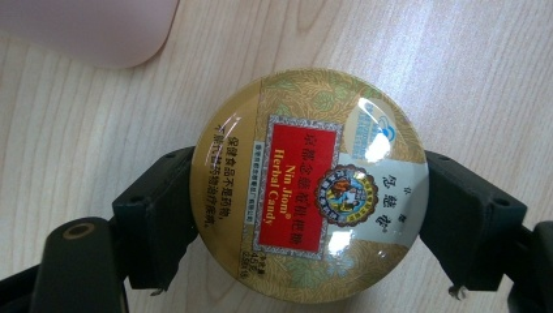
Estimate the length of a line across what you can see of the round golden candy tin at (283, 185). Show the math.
Real size ≈ 6.8 cm
Edge pixels: (192, 185), (427, 185)
Size in pixels = 427 − 192 = 235 px
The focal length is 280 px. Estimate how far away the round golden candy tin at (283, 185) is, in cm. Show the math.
Depth = focal length × real size ÷ size in pixels = 280 × 6.8 ÷ 235 = 8.1 cm
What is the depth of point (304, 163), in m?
0.08
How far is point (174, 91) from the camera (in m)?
0.12
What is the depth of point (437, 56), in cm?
11.2
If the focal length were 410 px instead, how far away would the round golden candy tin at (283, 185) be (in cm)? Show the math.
Depth = focal length × real size ÷ size in pixels = 410 × 6.8 ÷ 235 = 11.9 cm
